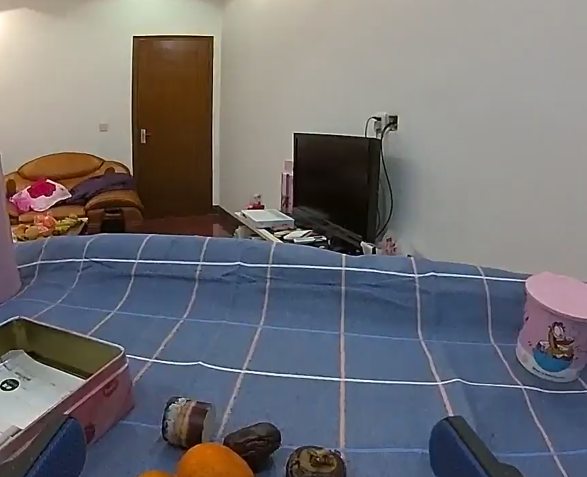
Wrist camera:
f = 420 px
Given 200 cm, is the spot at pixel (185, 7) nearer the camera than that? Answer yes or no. no
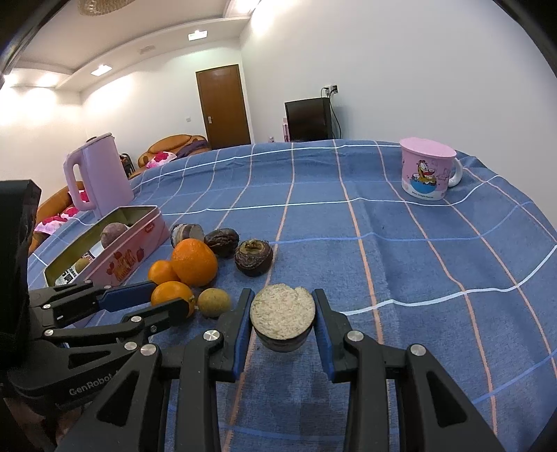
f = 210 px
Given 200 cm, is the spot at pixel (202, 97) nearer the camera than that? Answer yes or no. no
